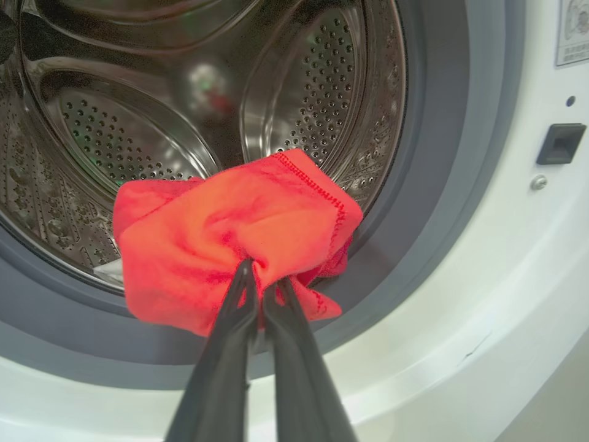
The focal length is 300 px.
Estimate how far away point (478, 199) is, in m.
0.148
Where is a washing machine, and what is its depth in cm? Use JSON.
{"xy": [491, 277], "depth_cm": 17.8}
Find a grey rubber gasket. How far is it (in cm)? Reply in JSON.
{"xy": [430, 202], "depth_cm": 14.8}
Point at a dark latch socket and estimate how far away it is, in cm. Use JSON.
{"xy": [561, 142], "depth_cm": 13.5}
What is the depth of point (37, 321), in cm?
18.6
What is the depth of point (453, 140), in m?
0.131
